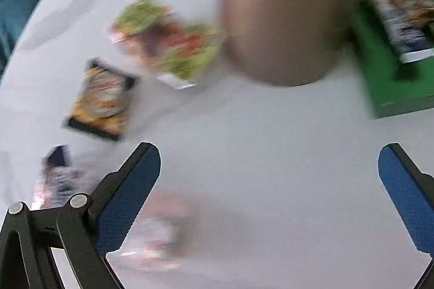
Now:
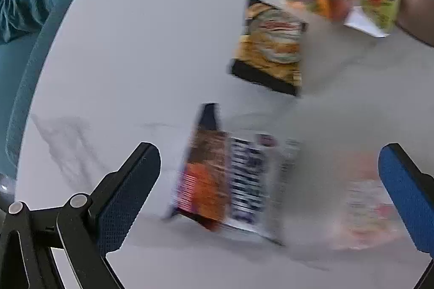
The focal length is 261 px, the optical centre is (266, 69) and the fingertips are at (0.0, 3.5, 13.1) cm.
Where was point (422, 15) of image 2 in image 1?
[250, 56]
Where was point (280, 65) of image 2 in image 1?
[102, 118]
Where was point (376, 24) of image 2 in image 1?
[178, 76]
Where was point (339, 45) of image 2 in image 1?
[161, 95]
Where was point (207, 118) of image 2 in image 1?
[54, 157]
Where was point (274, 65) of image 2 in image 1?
[97, 119]
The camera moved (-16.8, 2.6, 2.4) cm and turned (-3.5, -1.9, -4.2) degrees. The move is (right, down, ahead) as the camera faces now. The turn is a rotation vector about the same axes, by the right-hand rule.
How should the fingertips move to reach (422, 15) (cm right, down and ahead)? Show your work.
In image 1: (250, 56)
Lens distortion: too large to triangulate
Estimated depth ≈ 22.6 cm
Right of the camera ≈ 15.8 cm
Down from the camera ≈ -5.4 cm
From the fingertips = (right, down, depth) - fingertips = (15.8, -5.4, 22.6) - (0.0, 3.5, 13.1) = (15.8, -8.9, 9.5) cm
Between the fingers? no
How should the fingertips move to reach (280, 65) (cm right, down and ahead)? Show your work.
In image 1: (102, 118)
Lens distortion: too large to triangulate
Estimated depth ≈ 20.0 cm
Right of the camera = (x - centre x) · depth / focal length = (280 - 266) · 20.0 / 261 = 1.1 cm
Down from the camera = (y - centre y) · depth / focal length = (65 - 69) · 20.0 / 261 = -0.3 cm
From the fingertips = (right, down, depth) - fingertips = (1.1, -0.3, 20.0) - (0.0, 3.5, 13.1) = (1.1, -3.8, 6.9) cm
Between the fingers? no
